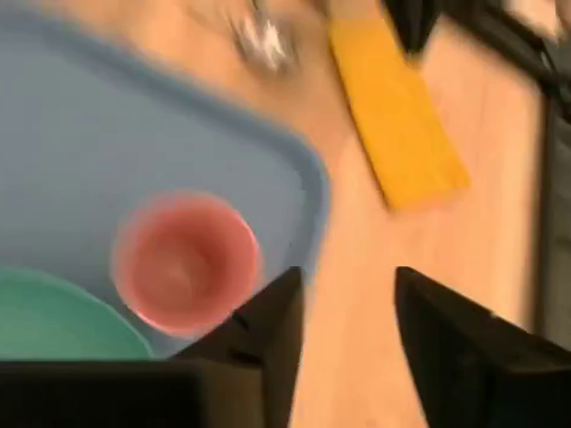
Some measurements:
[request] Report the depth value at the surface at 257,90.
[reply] 38.3 cm.
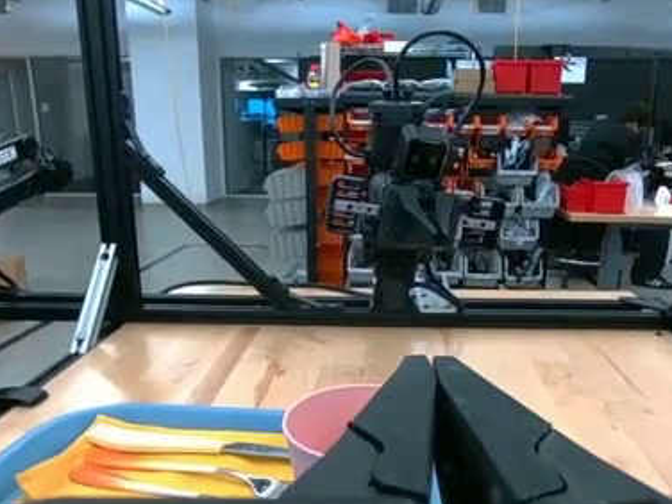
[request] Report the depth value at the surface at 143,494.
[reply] 38.5 cm.
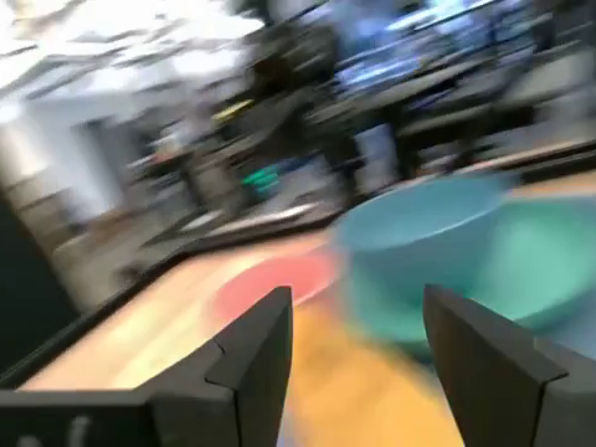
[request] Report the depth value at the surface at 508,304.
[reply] 30.2 cm.
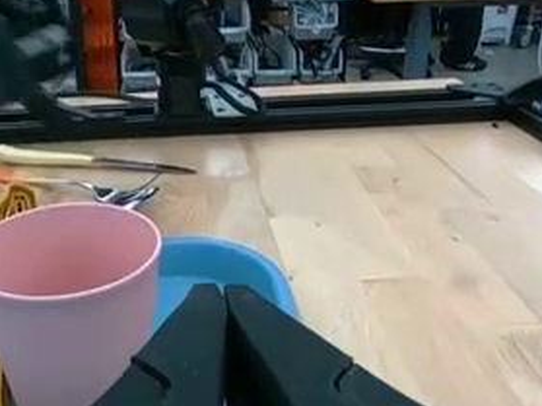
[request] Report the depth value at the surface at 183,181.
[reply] 55.9 cm.
